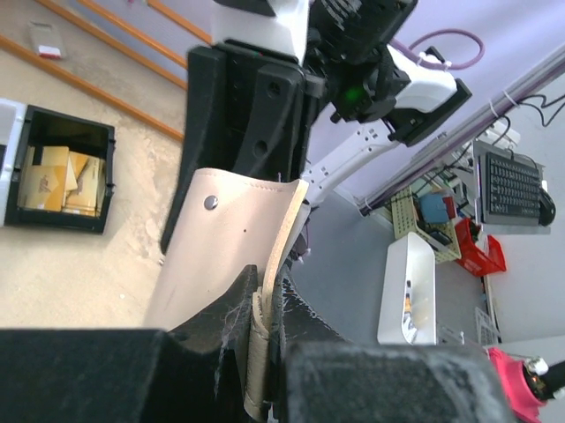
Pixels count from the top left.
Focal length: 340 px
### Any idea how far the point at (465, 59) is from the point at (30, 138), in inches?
32.2 inches

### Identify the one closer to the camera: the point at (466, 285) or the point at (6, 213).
the point at (6, 213)

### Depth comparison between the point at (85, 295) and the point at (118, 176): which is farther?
the point at (118, 176)

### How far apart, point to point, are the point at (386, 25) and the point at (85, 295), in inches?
20.0 inches

